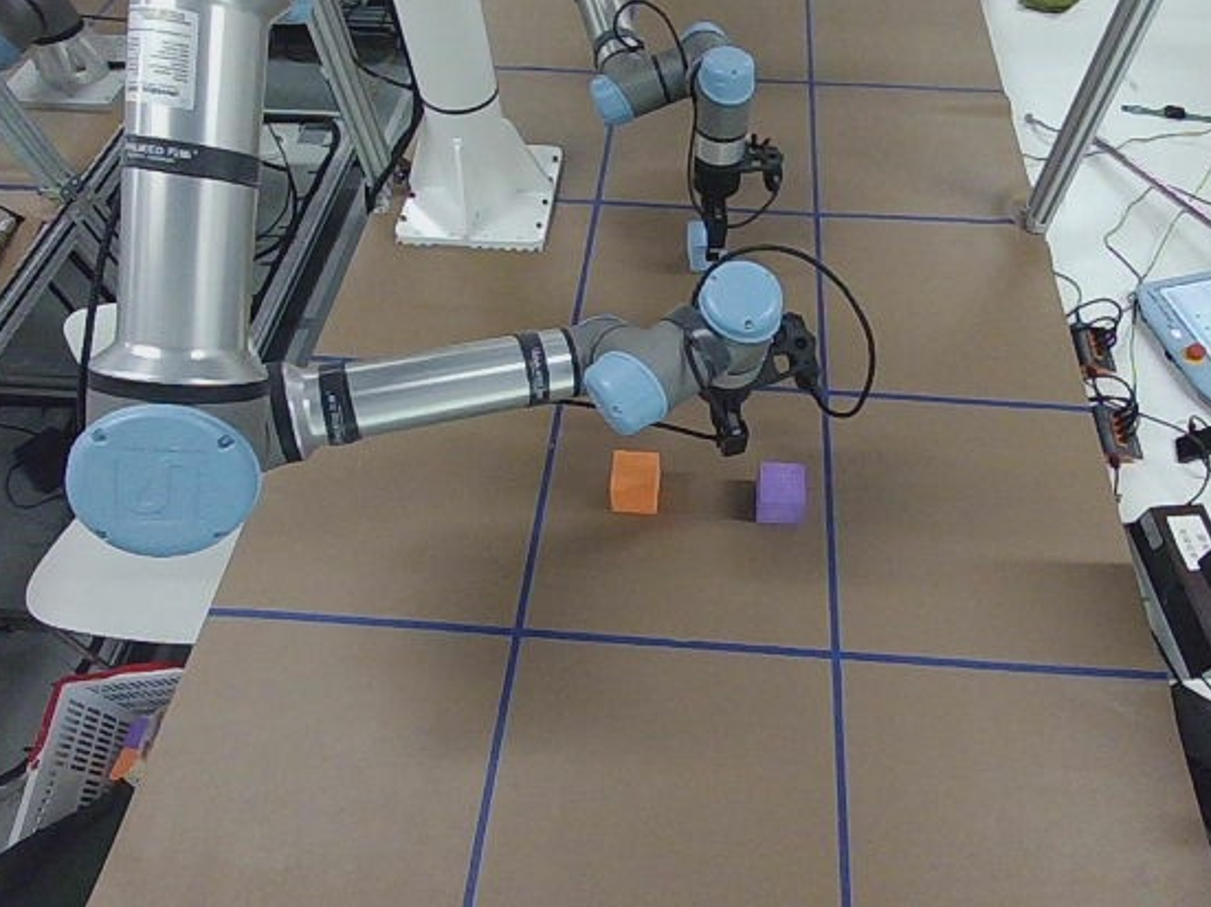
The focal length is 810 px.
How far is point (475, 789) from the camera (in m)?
0.916
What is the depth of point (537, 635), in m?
1.018
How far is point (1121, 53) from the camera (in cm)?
114.6
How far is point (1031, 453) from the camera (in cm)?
117.4
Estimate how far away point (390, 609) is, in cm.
103.5
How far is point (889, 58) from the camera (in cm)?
174.6
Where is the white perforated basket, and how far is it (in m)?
(89, 717), 1.634 m
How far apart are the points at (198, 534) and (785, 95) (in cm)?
142.6
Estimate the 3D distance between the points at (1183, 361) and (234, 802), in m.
1.515
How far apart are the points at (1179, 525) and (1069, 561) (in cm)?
20.7
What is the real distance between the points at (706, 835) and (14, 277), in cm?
146.7
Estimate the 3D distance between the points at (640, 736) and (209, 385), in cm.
62.3
